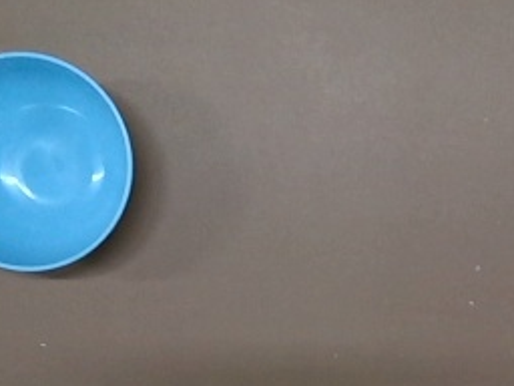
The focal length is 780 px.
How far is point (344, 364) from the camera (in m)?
0.55
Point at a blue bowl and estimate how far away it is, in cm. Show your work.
Location: (23, 141)
Opposite edges: (25, 53), (25, 270)
Size in pixels = 270 - 53 = 217 px
True size ~ 13.7 cm
Depth = focal length * true size / size in pixels = 780 * 13.7 / 217 = 49.2 cm
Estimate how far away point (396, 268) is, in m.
0.54
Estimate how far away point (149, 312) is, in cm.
54.9
